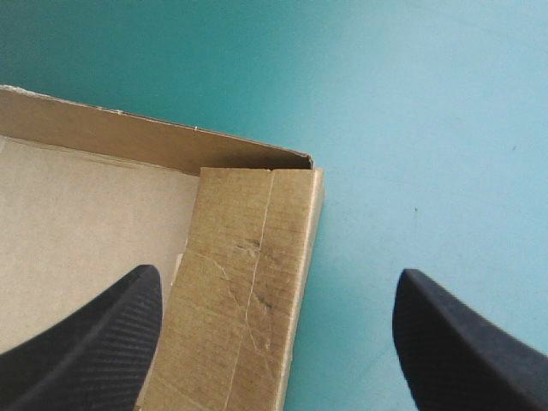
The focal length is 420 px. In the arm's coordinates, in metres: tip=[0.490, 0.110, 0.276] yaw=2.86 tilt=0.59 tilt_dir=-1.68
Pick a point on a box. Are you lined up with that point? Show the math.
Box: pixel (86, 232)
Going straight down, the gripper lands at: (295, 290)
Offset right in the picture ~ -0.172 m
Offset up in the picture ~ 0.039 m
Picture right, in the arm's axes = (cos(yaw), sin(yaw)) = (cos(2.86), sin(2.86)) = (-0.961, 0.278)
Picture up, in the arm's axes = (-sin(yaw), cos(yaw)) = (-0.278, -0.961)
Move = offset right * picture right + offset up * picture up = -0.172 * (-0.961, 0.278) + 0.039 * (-0.278, -0.961) = (0.154, -0.085) m
New position = tip + move = (0.490, 0.110) + (0.154, -0.085) = (0.644, 0.025) m
Distance to move = sqrt(0.154**2 + (-0.085)**2) = 0.176 m
Lined up (within 0.02 m)? 0.176 >= 0.02, so no
